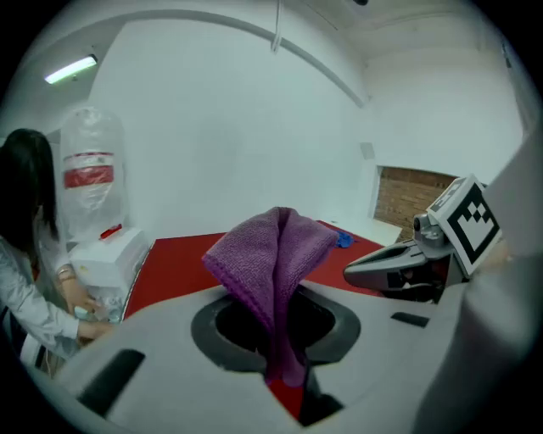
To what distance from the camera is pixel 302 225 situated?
4.38 inches

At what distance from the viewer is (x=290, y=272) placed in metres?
0.08

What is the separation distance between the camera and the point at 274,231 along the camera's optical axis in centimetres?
10.0

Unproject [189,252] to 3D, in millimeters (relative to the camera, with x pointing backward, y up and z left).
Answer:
(-489, -157, 356)

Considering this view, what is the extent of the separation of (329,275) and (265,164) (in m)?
0.66

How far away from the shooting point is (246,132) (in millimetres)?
621

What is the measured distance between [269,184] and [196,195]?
1.393ft

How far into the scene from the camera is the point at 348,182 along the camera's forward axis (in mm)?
1268

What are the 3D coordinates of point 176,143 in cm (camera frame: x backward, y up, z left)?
(-46.7, 33.7, 44.0)

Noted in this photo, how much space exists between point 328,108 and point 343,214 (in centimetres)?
109.7

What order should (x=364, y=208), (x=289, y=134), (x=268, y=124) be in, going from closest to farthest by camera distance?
(x=268, y=124) < (x=289, y=134) < (x=364, y=208)

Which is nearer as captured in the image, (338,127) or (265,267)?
(265,267)

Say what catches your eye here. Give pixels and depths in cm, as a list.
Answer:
- cloth (276,253): 9.5 cm

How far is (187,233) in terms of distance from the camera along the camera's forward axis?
1.990 ft

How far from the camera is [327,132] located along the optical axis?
927mm

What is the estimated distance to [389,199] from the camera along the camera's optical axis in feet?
4.40

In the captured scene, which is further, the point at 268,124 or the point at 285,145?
the point at 285,145

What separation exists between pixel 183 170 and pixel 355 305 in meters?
0.71
